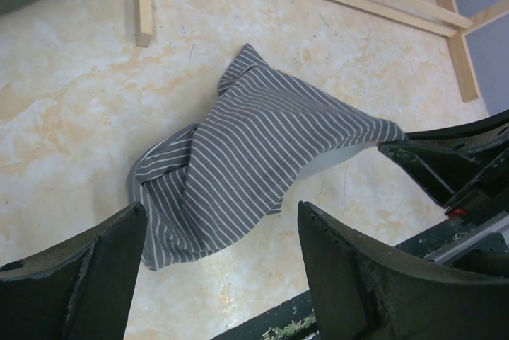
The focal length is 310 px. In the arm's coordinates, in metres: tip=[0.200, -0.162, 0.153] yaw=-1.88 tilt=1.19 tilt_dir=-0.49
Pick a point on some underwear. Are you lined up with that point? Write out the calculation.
Underwear: pixel (256, 156)
Spot straight below the gripper: (163, 229)
Gap right in the image: about 0.069 m
Gap up in the image: about 0.061 m
Image right, in the arm's axes = (cos(yaw), sin(yaw)) = (cos(-1.88), sin(-1.88)) = (-0.304, -0.953)
Image up, in the arm's axes = (-sin(yaw), cos(yaw)) = (0.953, -0.304)
Move = gap right * image right + gap up * image up = 0.069 * (-0.304, -0.953) + 0.061 * (0.953, -0.304) = (0.037, -0.084) m
Goal = tip + move = (0.200, -0.162) + (0.037, -0.084) = (0.237, -0.246) m
Length of the move = sqrt(0.037^2 + (-0.084)^2) = 0.092 m
Lined up (within 0.02 m)? 0.092 >= 0.02, so no
